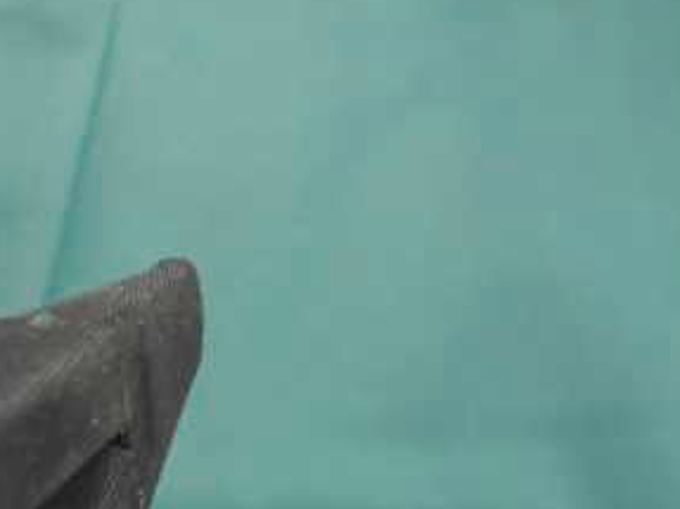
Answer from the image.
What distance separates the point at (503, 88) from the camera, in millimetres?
About 561 millimetres
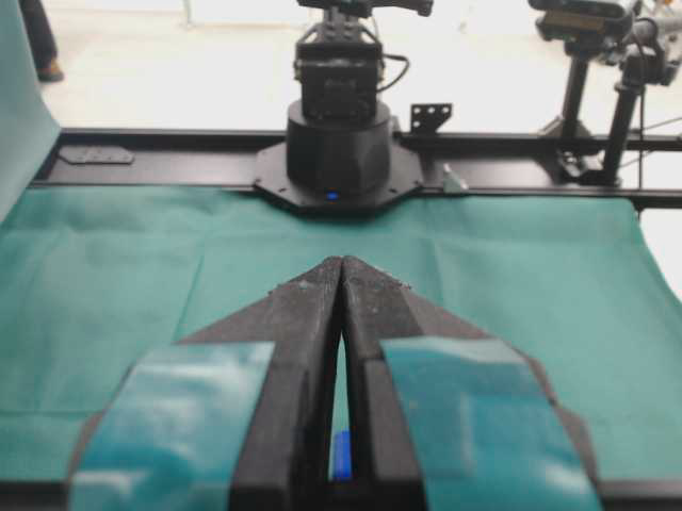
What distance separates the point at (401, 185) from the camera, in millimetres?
About 769 millimetres
